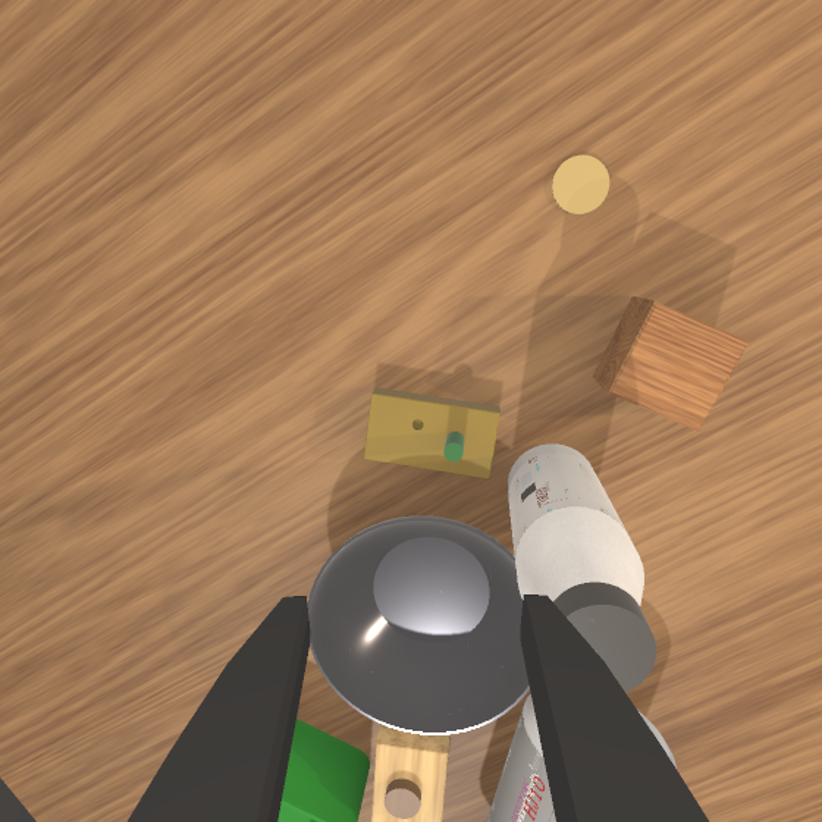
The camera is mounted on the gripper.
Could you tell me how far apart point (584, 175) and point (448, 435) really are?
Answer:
0.132 meters
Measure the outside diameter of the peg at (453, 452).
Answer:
0.009 meters
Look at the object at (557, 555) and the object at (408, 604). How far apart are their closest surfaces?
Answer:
0.007 meters
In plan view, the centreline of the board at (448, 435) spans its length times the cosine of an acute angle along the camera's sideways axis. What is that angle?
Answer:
8°
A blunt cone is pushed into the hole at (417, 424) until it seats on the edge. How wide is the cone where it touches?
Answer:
0.006 meters
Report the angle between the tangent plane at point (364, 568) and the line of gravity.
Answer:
44°
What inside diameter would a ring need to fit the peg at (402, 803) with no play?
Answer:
0.018 meters
